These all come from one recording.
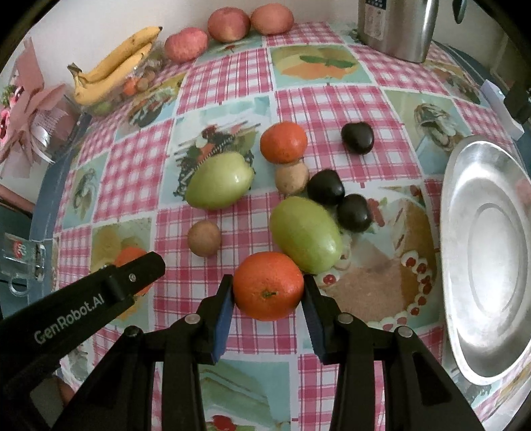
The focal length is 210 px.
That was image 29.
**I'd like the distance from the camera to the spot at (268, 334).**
Approximately 128 millimetres.

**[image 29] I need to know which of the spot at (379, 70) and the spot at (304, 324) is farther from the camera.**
The more distant is the spot at (379, 70).

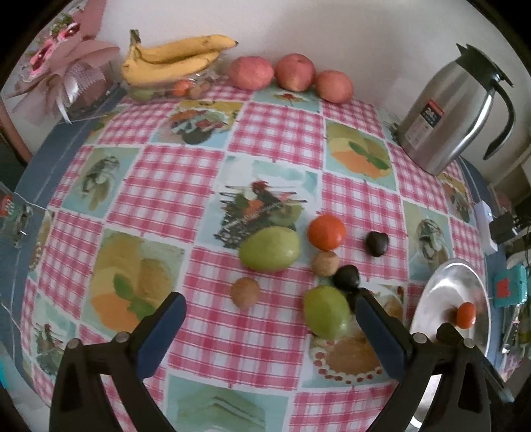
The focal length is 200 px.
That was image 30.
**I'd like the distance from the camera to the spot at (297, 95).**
Maybe 311 millimetres.

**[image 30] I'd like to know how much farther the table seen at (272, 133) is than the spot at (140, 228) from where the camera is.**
Looks like 65 millimetres.

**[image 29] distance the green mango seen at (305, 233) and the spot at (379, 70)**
Straight line: 245 millimetres.

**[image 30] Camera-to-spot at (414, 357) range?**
Maybe 53 millimetres.

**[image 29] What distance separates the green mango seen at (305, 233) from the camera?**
The depth is 113 millimetres.

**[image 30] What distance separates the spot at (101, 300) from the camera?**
Somewhere near 154 millimetres.

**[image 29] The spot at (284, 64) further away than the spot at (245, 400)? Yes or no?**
yes

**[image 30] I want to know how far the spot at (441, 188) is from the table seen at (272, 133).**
That's roughly 320 millimetres.

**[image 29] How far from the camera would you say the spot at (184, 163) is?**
Around 191 millimetres.

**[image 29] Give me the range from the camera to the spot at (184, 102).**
That's 224 millimetres.

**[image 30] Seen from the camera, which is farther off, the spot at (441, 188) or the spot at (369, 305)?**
The spot at (441, 188) is the more distant one.

